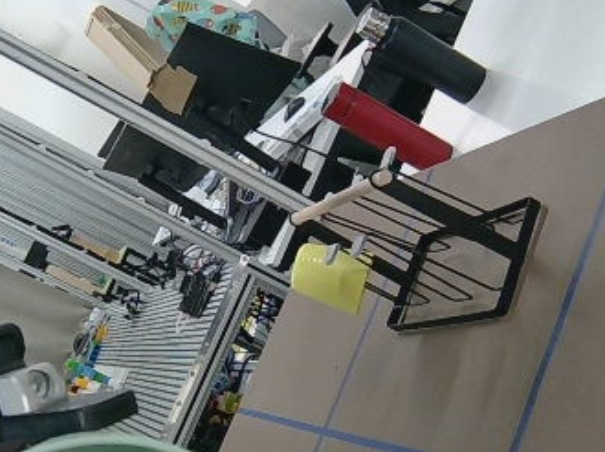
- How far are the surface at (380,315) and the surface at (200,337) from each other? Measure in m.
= 1.024
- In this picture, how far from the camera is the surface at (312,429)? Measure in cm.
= 114.4
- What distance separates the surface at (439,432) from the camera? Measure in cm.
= 85.7
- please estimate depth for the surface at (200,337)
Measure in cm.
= 207.8
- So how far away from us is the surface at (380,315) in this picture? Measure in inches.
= 44.5
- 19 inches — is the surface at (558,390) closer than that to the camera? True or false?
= false
